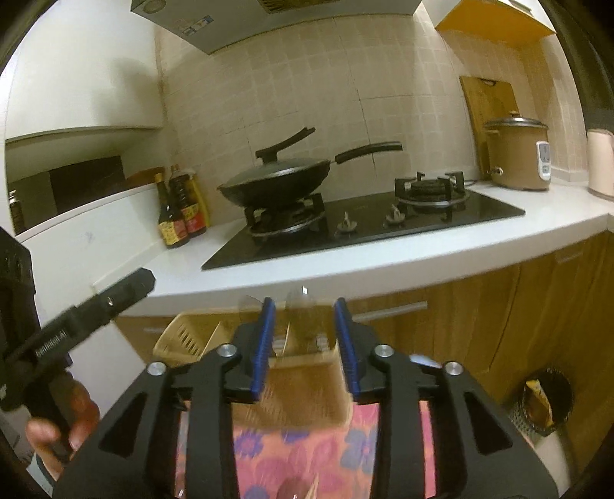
Q: Out of the point at (263,273) and the point at (159,88), which is closer in?
A: the point at (263,273)
Q: Range to the point at (410,245), in inches?
A: about 14.3 inches
Q: What's the depth to the point at (137,281), in inches?
A: about 5.2 inches
Q: the camera and the point at (449,376) less than 5 inches apart?
A: yes
Q: How far away from the viewer does the point at (193,336) sit, in inches?
A: about 9.8 inches
